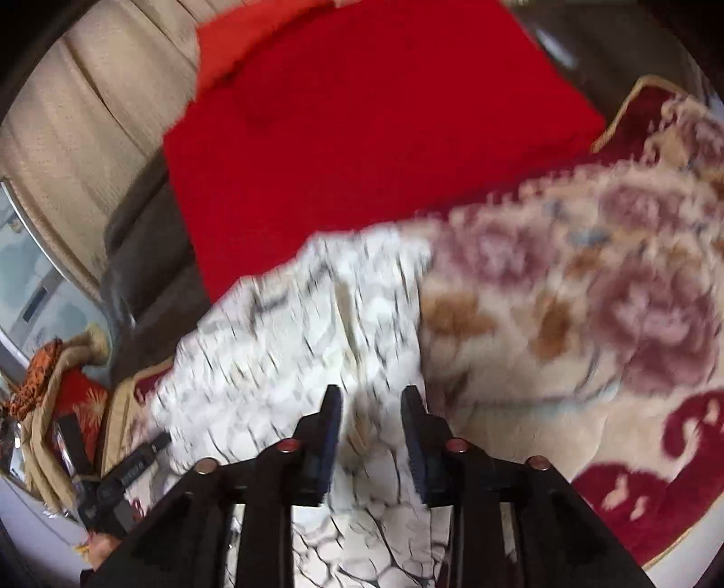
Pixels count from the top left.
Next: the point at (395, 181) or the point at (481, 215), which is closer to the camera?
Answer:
the point at (481, 215)
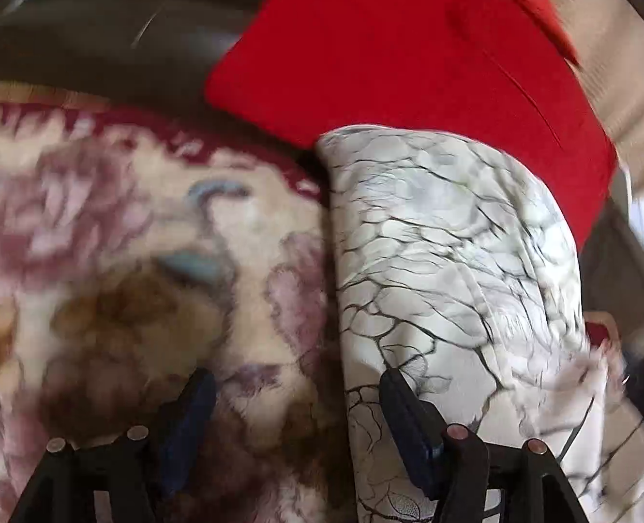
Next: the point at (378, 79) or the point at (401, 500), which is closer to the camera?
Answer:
the point at (401, 500)
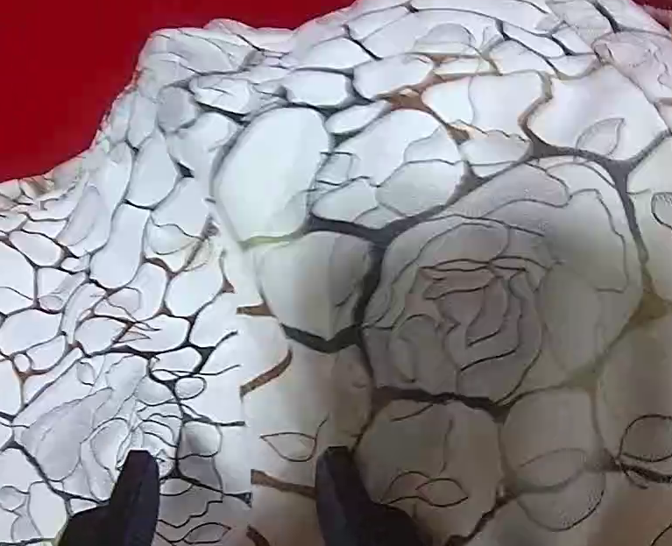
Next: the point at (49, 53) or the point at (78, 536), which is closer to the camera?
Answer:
the point at (78, 536)
